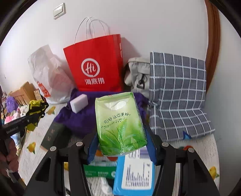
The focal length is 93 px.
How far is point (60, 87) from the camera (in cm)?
37.5
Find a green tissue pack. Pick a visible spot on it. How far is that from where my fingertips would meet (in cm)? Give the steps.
Where the fingertips would meet: at (123, 128), depth ~ 12.9 cm
Green tissue pack: at (120, 123), depth ~ 10.1 cm
Forward = object depth - fingertip depth = 10.1 - 12.9 = -2.8 cm
Right of the fingertips ~ -0.3 cm
Down from the fingertips ~ -1.3 cm
Distance = sqrt(forward**2 + right**2 + down**2) = sqrt((-2.8)**2 + (-0.3)**2 + (-1.3)**2) = 3.1 cm
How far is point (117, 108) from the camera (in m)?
0.110
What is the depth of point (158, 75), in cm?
27.3
